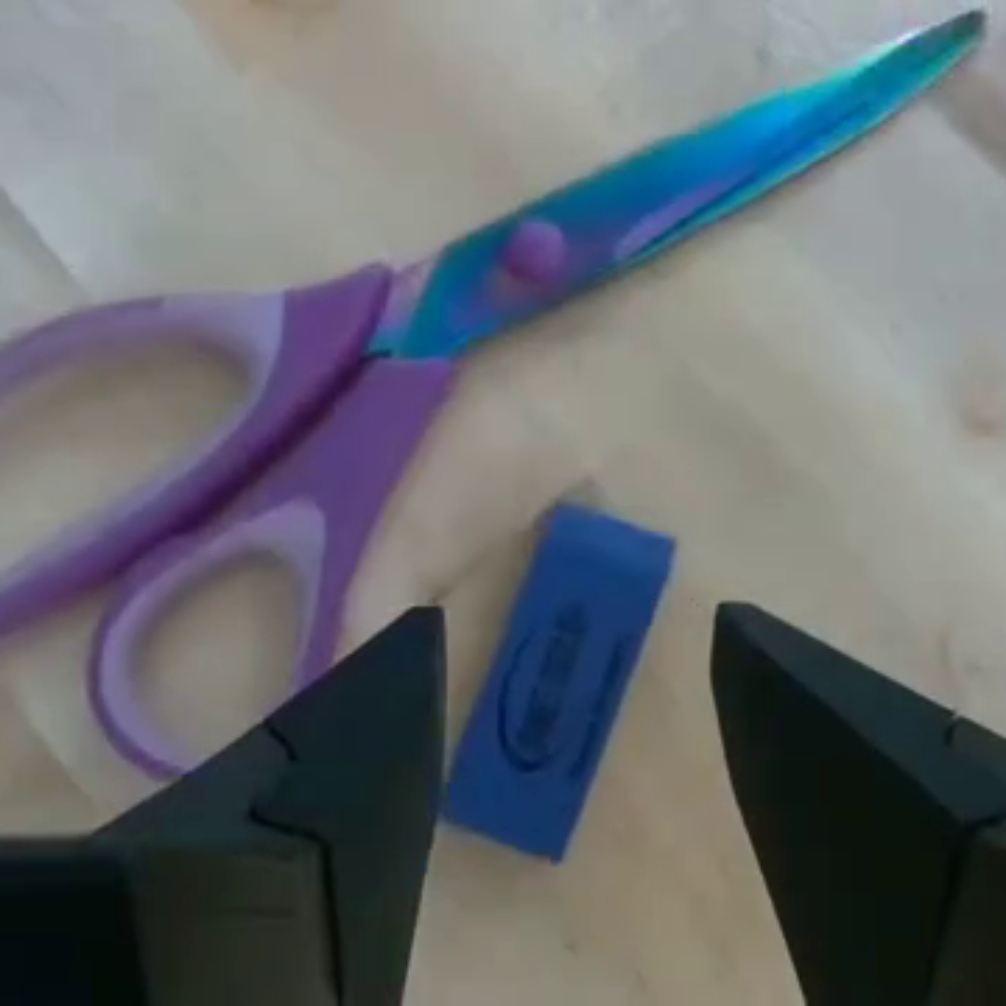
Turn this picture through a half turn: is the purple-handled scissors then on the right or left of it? Right.
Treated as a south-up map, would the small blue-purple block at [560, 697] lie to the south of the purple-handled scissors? No.
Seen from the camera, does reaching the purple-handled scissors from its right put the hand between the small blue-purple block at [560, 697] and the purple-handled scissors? Yes.
